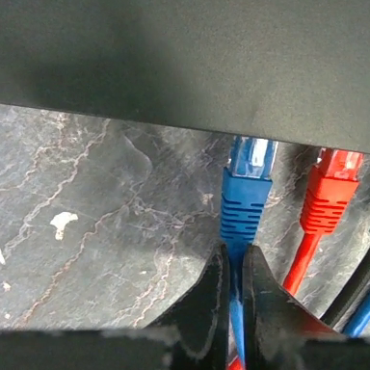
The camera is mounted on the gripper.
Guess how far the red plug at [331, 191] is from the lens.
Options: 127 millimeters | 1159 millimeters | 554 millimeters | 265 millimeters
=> 127 millimeters
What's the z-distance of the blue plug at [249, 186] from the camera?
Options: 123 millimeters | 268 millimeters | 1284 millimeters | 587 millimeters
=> 123 millimeters
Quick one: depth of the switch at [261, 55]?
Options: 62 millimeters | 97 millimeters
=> 97 millimeters
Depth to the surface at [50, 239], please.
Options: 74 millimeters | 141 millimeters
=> 141 millimeters
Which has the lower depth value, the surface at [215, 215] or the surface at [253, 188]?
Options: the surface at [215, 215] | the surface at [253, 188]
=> the surface at [253, 188]
